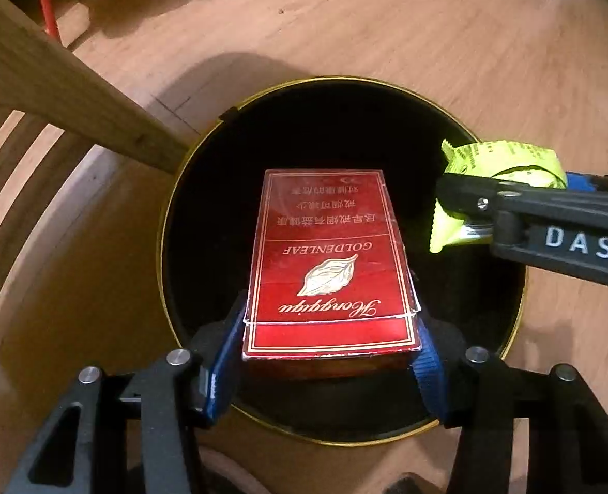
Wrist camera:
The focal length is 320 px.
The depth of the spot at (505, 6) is 25.0 in.
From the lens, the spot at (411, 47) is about 21.6 in away.
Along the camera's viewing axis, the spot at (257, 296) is 4.1 in out.
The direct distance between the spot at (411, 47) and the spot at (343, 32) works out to 5.9 in.
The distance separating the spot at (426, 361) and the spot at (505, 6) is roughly 44.5 in.
